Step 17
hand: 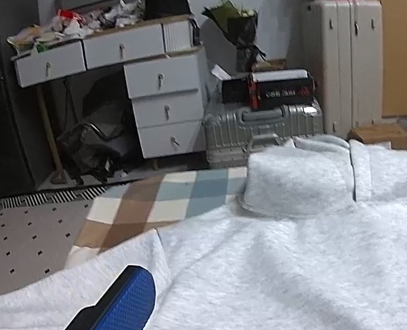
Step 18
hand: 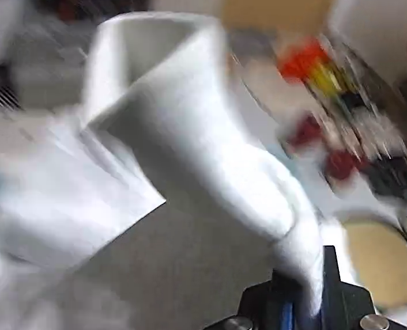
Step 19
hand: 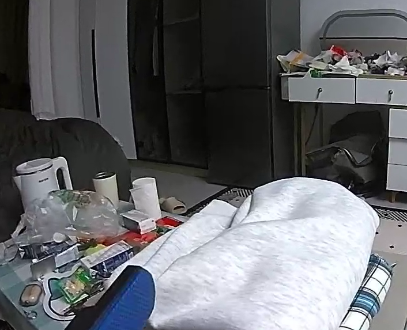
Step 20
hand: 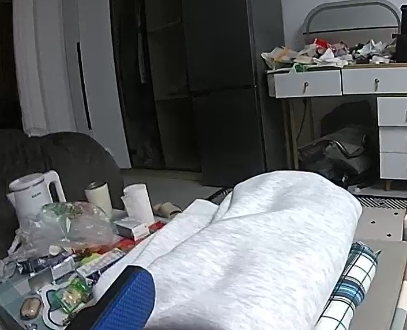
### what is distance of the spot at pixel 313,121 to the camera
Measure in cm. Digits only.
198.4

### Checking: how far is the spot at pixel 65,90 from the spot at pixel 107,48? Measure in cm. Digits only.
52.2

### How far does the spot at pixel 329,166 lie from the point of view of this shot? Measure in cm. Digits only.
174.9

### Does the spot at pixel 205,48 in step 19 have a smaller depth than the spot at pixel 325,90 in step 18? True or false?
False.

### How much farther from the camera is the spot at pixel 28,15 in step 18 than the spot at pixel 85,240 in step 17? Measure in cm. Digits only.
48.7

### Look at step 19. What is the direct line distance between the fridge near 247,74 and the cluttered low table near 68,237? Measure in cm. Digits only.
133.8

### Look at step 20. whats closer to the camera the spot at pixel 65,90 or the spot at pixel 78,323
spot at pixel 78,323

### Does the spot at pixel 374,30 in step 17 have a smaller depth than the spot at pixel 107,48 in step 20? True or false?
True.

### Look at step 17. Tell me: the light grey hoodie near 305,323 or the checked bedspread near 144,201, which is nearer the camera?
light grey hoodie

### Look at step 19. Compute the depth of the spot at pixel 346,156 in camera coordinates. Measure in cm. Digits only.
168.4

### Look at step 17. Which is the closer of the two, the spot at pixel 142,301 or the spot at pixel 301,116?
spot at pixel 142,301

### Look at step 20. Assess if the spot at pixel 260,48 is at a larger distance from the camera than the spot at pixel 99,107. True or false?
False.

